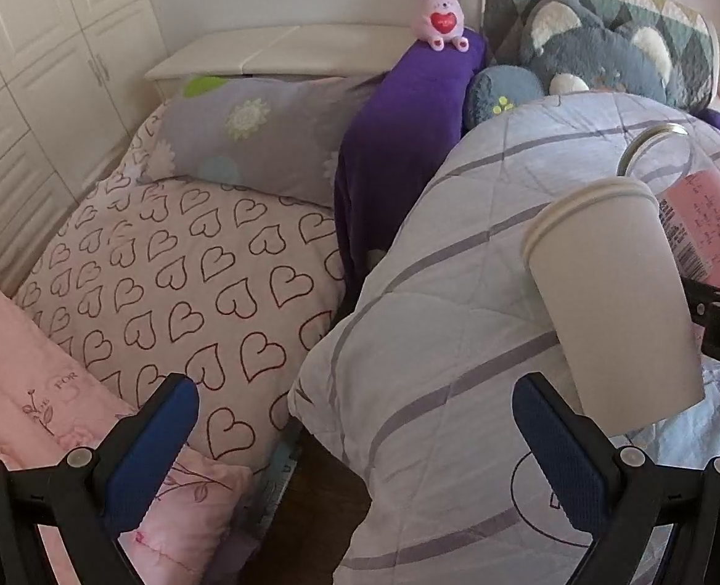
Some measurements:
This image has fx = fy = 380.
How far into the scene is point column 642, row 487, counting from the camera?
about 2.1 inches
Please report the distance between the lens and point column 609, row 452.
about 2.7 inches
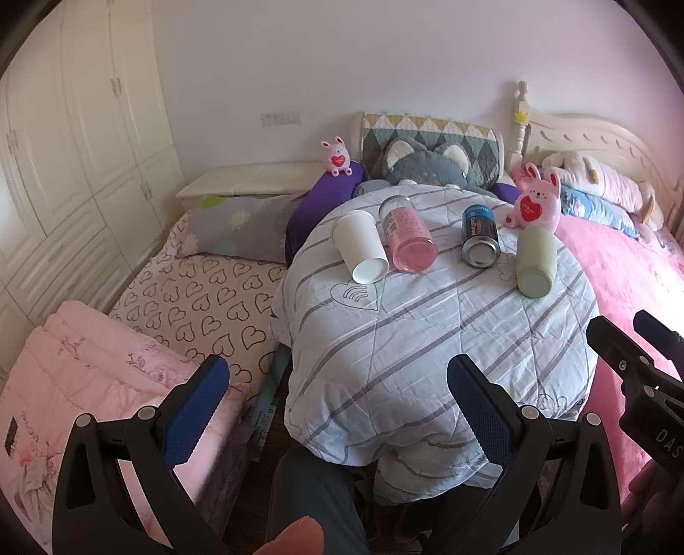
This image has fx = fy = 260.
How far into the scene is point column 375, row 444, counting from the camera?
about 13.4 inches
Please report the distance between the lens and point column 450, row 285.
about 14.1 inches
